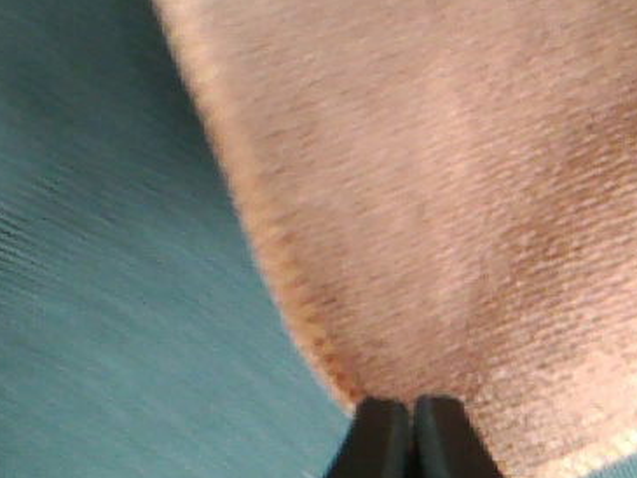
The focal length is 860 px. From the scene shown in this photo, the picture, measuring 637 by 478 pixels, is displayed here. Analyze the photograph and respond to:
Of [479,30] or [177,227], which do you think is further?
[177,227]

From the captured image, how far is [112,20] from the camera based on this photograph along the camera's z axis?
15.1 cm

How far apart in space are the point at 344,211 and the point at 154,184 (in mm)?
38

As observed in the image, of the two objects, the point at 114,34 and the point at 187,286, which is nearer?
the point at 114,34

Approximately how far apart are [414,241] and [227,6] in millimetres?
51

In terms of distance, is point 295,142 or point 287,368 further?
point 287,368

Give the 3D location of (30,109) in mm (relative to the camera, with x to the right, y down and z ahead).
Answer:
(-51, -23, 160)

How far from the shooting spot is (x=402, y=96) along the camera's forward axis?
0.146 meters

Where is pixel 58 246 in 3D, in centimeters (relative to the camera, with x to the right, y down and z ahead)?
(-5.0, 0.1, 17.3)

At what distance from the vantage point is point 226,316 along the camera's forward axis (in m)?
0.178

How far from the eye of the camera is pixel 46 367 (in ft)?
0.613

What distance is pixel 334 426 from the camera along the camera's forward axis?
7.53 inches

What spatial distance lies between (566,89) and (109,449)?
0.412 feet

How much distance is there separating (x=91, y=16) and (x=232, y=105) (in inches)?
1.12

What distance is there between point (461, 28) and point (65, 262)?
8.9 cm

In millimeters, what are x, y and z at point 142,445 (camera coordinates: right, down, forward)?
(-39, 46, 196)

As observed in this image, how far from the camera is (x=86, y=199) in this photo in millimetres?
168

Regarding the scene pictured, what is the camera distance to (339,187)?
151 mm

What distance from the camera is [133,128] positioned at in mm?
160

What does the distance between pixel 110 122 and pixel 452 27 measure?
0.064 m

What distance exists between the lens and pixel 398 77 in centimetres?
14.5
